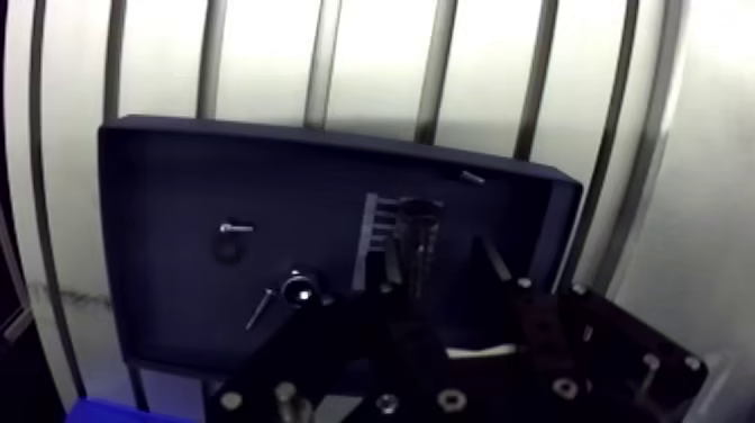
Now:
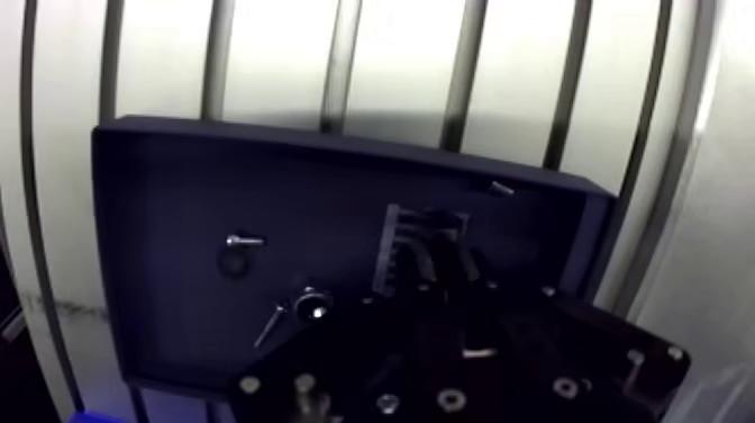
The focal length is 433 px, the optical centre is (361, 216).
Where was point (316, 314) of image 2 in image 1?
[302, 296]
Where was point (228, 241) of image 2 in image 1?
[221, 228]
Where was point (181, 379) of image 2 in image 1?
[178, 360]
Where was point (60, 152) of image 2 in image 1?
[66, 149]
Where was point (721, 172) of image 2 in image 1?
[691, 164]
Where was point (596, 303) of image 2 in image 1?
[570, 289]
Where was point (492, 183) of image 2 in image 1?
[463, 173]
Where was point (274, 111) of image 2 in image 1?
[263, 111]
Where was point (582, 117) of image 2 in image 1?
[550, 113]
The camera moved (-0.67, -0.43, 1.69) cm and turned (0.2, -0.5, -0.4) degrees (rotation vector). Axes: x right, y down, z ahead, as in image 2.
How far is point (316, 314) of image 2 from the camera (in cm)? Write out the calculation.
Match in image 1: (302, 296)
Lens distortion: small
Corrected for the turn = (302, 296) rotated by (-0.2, 0.5, 0.4) degrees = (305, 297)
Parallax in y = 297 - 314 = -17 px
Pixels from centre = 297 - 216 = 81 px
Depth = (focal length * move down - pixels from centre * move ahead) / parallax = (433 * (-0.43) - 81 * 1.69) / (-17) = (-186.19 - 136.89) / (-17) = -323.08 / (-17) = 19.0 cm
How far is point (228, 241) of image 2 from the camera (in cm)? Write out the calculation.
Match in image 1: (221, 228)
Lens distortion: small
Corrected for the turn = (221, 228) rotated by (-0.2, 0.5, 0.4) degrees = (225, 229)
Parallax in y = 229 - 241 = -12 px
Pixels from centre = 229 - 216 = 13 px
Depth = (focal length * move down - pixels from centre * move ahead) / parallax = (433 * (-0.43) - 13 * 1.69) / (-12) = (-186.19 - 21.97) / (-12) = -208.16 / (-12) = 17.3 cm
